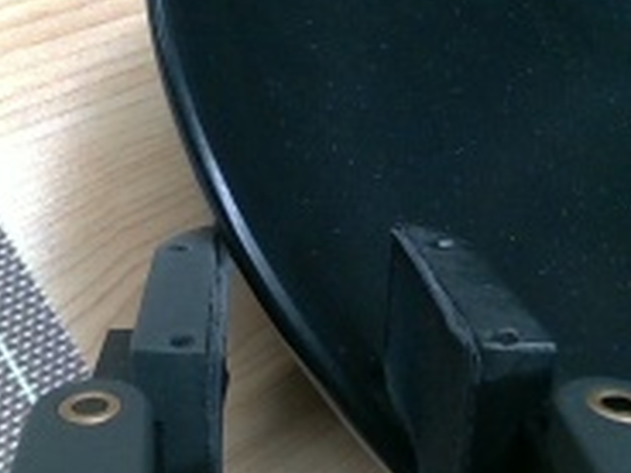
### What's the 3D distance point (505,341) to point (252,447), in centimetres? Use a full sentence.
The distance of point (505,341) from point (252,447) is about 9.1 cm.

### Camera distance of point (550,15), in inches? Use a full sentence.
From where the picture was taken, point (550,15) is about 8.6 in away.

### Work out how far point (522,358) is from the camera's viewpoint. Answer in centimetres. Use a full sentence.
The range from the camera to point (522,358) is 7.6 cm.

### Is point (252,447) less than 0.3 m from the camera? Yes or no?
Yes

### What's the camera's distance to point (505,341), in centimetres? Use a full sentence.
The range from the camera to point (505,341) is 7.8 cm.

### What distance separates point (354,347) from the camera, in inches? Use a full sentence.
In this image, the depth of point (354,347) is roughly 4.6 in.

